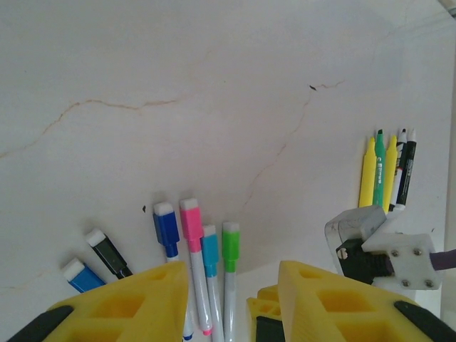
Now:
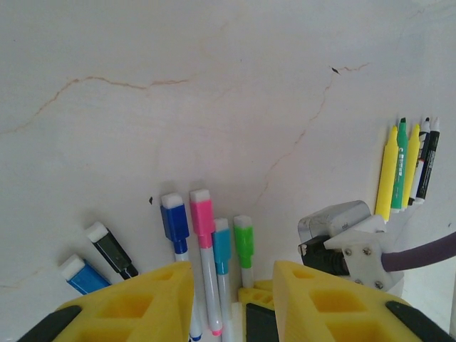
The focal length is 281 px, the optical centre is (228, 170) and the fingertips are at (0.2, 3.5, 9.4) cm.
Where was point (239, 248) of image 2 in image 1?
[226, 252]
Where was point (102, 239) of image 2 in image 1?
[100, 244]
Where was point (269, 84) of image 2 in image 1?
[251, 102]
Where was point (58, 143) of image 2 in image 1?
[61, 158]
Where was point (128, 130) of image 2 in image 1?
[123, 146]
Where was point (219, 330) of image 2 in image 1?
[209, 330]
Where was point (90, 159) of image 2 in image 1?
[89, 173]
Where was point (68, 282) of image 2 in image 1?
[69, 283]
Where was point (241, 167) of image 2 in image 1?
[227, 177]
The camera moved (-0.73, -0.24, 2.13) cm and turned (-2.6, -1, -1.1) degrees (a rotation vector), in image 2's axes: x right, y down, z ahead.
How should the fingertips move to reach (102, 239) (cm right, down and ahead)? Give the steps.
Same point in image 1: (100, 244)
Lens distortion: small, but the parallax is too slight for a reliable depth
Depth by eye ≈ 15.5 cm
Right of the camera = (x − centre x) × depth ÷ focal length = (102 − 228) × 15.5 ÷ 281 = -7.0 cm
Down from the camera = (y − centre y) × depth ÷ focal length = (239 − 170) × 15.5 ÷ 281 = 3.8 cm
From the fingertips = (right, down, depth) − fingertips = (-7.0, 3.8, 15.5) − (0.2, 3.5, 9.4) = (-7.2, 0.3, 6.1) cm
Between the fingers? no
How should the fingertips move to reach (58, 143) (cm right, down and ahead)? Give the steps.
Same point in image 1: (61, 158)
Lens distortion: small
With the camera's turn undone = (61, 158) rotated by (2.6, 1, 1.1) degrees = (67, 142)
Disparity in x = 67 − 58 = 9 px, too small to triangulate
Depth by eye ≈ 14.8 cm
Right of the camera = (x − centre x) × depth ÷ focal length = (58 − 228) × 14.8 ÷ 281 = -9.0 cm
Down from the camera = (y − centre y) × depth ÷ focal length = (143 − 170) × 14.8 ÷ 281 = -1.4 cm
From the fingertips = (right, down, depth) − fingertips = (-9.0, -1.4, 14.8) − (0.2, 3.5, 9.4) = (-9.2, -4.9, 5.4) cm
Between the fingers? no
